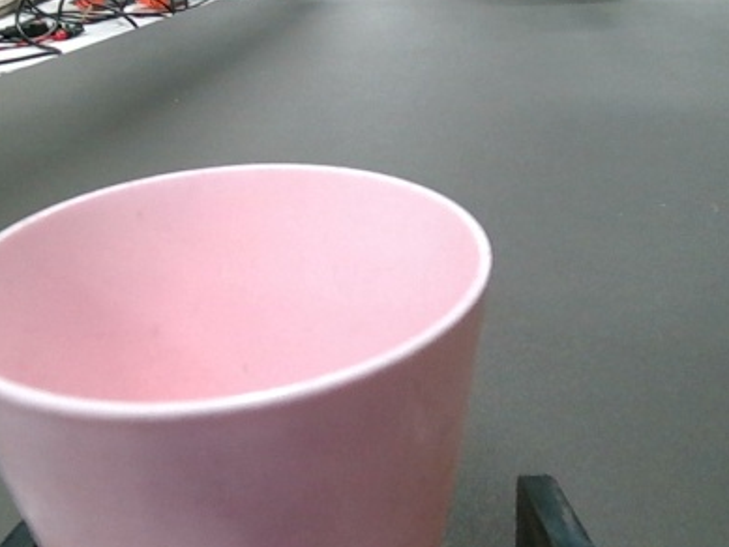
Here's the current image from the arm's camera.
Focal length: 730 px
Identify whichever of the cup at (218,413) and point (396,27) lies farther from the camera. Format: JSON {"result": "point (396,27)"}
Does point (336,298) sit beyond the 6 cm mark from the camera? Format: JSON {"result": true}
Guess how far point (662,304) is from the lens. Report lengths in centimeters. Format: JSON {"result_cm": 25.0}
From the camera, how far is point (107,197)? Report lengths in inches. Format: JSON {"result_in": 4.9}
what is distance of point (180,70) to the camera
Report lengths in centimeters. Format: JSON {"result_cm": 65.3}
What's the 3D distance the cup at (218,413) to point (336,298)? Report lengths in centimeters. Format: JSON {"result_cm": 6.7}
